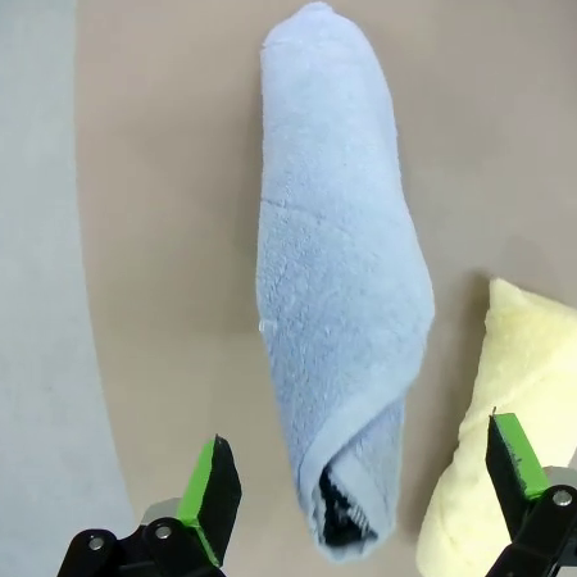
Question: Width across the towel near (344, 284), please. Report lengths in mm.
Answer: Approximately 62 millimeters

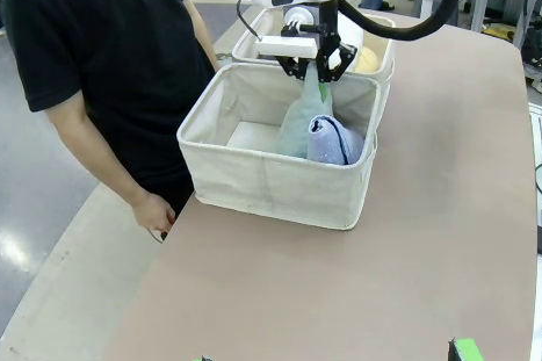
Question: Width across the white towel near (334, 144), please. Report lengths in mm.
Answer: Approximately 57 millimeters

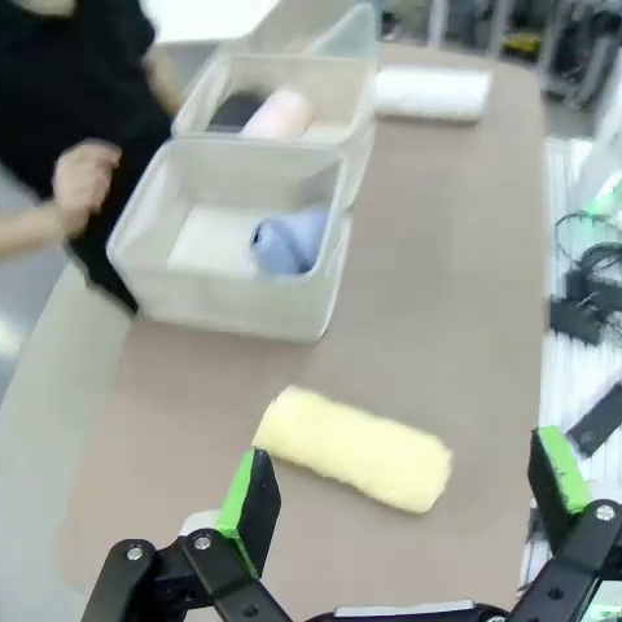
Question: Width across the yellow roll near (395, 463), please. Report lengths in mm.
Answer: Approximately 83 millimeters

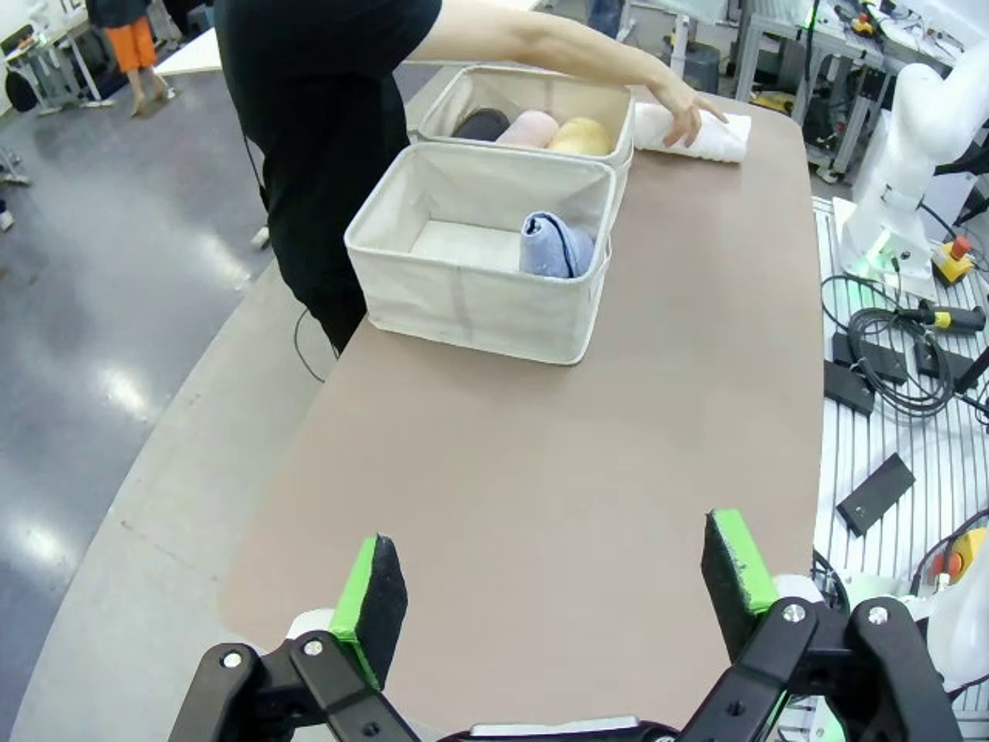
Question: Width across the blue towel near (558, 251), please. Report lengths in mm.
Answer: Approximately 58 millimeters

